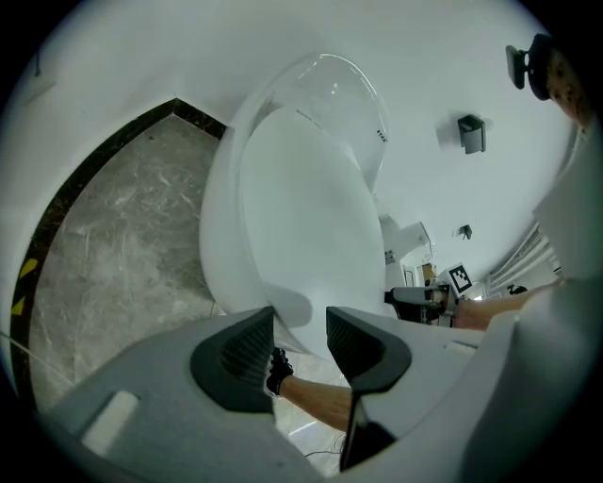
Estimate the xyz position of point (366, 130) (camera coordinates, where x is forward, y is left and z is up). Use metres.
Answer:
(0.329, -0.188, 0.311)

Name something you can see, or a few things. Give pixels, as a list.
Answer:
- lid (301, 227)

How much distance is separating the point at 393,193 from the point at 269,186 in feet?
3.187

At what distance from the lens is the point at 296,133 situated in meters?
0.192

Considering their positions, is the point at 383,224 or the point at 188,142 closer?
the point at 188,142

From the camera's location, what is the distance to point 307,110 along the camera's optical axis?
0.252 m

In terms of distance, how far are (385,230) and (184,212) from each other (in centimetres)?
139.0

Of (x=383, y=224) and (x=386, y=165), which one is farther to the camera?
(x=383, y=224)

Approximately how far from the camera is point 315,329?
0.452ft

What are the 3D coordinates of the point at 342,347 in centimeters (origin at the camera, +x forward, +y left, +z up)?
(8.6, -3.0, -7.9)

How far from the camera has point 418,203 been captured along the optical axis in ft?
2.774

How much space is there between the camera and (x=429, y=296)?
20.6 cm

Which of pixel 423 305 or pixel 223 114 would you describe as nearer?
pixel 423 305

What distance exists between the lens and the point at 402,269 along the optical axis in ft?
2.660

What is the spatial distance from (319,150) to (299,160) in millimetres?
74

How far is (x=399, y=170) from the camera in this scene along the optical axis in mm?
677

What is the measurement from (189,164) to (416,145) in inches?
42.81

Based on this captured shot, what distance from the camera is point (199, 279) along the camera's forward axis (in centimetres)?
40.7
